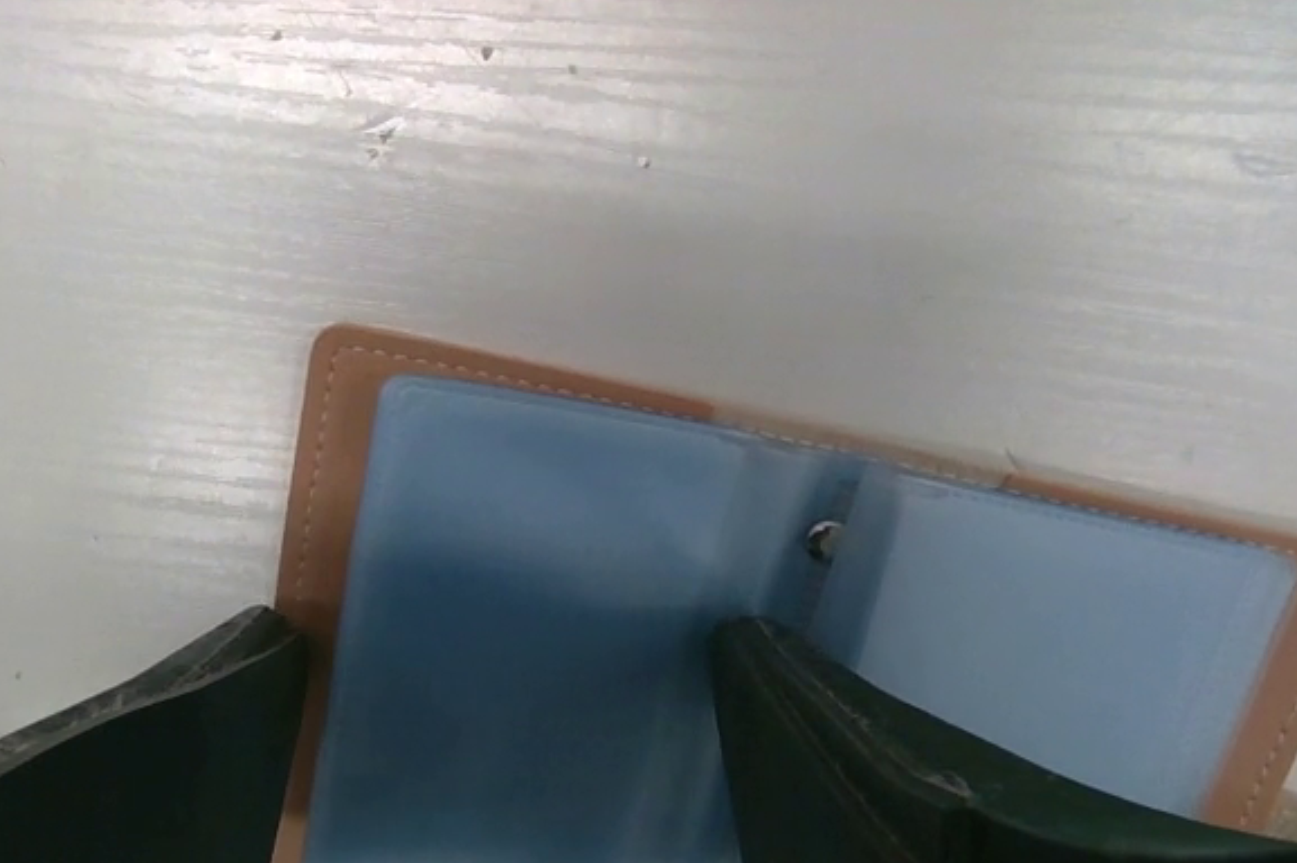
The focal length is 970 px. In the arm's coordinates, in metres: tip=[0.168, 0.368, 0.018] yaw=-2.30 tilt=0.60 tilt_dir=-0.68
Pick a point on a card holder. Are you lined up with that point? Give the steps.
Card holder: pixel (581, 524)
Going straight down, the gripper lands at: (506, 638)
Offset right in the picture ≈ 0.010 m
Offset up in the picture ≈ 0.019 m
Picture right, in the arm's axes = (cos(yaw), sin(yaw)) = (cos(-2.30), sin(-2.30)) = (-0.666, -0.746)
Picture up, in the arm's axes = (-sin(yaw), cos(yaw)) = (0.746, -0.666)
Move = offset right × picture right + offset up × picture up = 0.010 × (-0.666, -0.746) + 0.019 × (0.746, -0.666) = (0.008, -0.020) m
Target = tip + move = (0.168, 0.368) + (0.008, -0.020) = (0.176, 0.348) m
Distance to move = √(0.008² + (-0.020)²) = 0.022 m
Lined up (within 0.02 m)? 0.022 ≥ 0.02, so no
